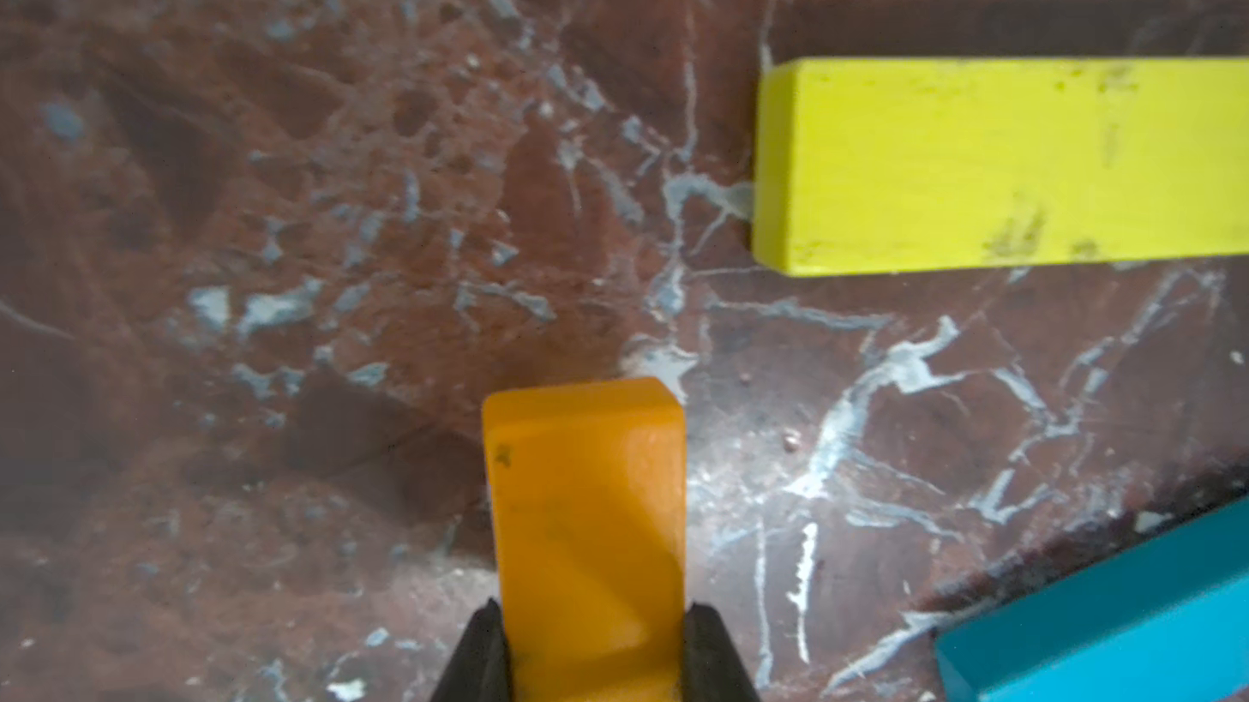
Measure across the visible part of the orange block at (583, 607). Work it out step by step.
Actual span: about 2.7 cm
Opposite edges: (504, 613), (684, 601)
Span in the image = sqrt((684 - 504)^2 + (613 - 601)^2) = 180 px
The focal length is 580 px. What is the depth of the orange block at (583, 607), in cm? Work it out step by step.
Distance from the camera = focal length * actual span / span in the image = 580 * 2.7 / 180 = 8.7 cm
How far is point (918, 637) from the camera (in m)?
0.12
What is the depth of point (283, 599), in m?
0.10
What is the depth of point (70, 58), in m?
0.08
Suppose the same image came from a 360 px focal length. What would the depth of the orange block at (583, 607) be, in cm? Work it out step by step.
Distance from the camera = focal length * actual span / span in the image = 360 * 2.7 / 180 = 5.4 cm
